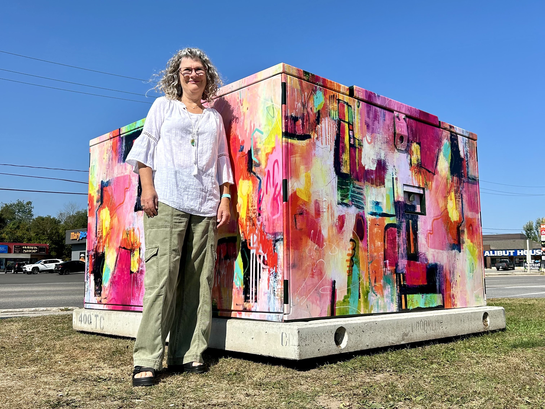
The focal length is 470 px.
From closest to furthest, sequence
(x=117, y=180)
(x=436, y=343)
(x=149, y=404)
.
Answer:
1. (x=149, y=404)
2. (x=436, y=343)
3. (x=117, y=180)

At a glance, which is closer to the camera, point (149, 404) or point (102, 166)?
point (149, 404)

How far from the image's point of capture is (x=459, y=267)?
17.4 feet

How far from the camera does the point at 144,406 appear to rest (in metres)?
2.46

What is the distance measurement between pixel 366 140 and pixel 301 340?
6.75ft

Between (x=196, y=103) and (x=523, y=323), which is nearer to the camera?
(x=196, y=103)

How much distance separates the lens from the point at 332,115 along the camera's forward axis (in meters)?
4.06

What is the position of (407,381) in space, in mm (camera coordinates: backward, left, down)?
(-2941, -845, 1108)

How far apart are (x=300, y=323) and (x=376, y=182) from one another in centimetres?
167

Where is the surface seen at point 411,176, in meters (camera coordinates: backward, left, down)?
(-4.84, -1.44, -0.28)

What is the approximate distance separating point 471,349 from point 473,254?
1787 mm

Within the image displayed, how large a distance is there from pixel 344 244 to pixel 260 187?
2.94ft

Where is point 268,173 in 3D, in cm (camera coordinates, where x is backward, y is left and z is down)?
(-365, 3, -24)

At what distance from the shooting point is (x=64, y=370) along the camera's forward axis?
3367 mm

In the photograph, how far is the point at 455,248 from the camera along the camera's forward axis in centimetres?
530

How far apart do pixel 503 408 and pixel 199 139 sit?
8.62 ft

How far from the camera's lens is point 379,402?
2500mm

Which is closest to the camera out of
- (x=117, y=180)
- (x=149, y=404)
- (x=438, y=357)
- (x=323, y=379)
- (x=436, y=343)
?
(x=149, y=404)

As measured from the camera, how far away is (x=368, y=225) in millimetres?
4254

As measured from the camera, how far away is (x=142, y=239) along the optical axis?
15.8ft

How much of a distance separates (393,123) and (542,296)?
9666mm

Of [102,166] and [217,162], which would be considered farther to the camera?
[102,166]

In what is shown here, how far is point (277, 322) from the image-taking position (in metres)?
3.41
